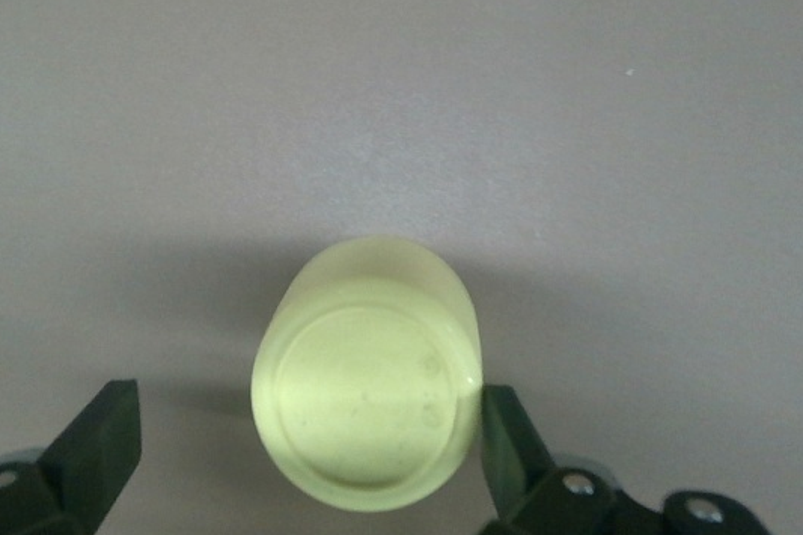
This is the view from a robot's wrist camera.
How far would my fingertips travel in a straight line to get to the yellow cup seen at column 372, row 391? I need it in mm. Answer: 32 millimetres in a straight line.
